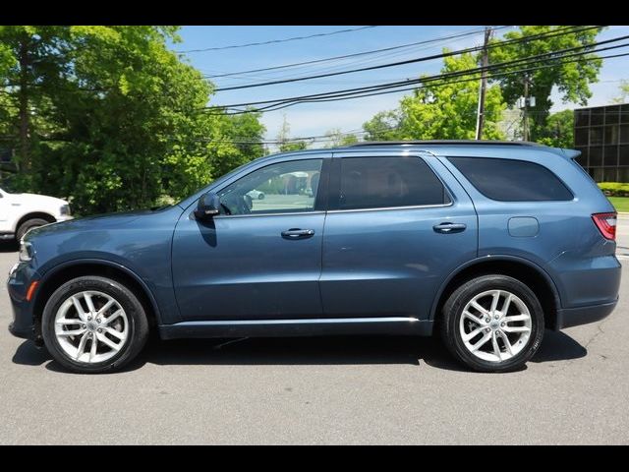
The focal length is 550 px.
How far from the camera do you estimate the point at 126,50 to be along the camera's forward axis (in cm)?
1658

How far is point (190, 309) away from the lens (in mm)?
4254

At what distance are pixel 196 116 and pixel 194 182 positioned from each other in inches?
120

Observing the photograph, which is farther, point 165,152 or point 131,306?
point 165,152

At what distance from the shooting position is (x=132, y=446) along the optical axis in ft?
10.3

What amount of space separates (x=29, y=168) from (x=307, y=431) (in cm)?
1848

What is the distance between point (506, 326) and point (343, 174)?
175cm

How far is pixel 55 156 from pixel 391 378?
18967mm

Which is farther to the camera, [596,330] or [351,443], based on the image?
[596,330]

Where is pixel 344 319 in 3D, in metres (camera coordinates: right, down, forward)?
(0.23, 0.65, 4.29)

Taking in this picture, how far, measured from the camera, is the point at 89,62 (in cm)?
1727

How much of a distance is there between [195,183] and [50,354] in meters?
21.5

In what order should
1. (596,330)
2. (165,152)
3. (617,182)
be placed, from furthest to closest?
(617,182), (165,152), (596,330)

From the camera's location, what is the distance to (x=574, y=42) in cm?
4953

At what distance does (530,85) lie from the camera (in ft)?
177

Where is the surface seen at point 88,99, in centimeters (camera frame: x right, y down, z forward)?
(-777, -469, 1894)

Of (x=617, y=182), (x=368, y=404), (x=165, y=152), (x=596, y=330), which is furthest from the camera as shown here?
(x=617, y=182)

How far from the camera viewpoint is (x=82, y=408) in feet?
12.0

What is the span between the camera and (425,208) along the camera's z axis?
4.29 metres

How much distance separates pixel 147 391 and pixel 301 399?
1.12 metres

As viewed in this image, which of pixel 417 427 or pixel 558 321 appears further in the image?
pixel 558 321

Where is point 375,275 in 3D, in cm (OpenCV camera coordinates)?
(47, 30, 421)

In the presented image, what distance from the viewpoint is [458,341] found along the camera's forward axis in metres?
4.29
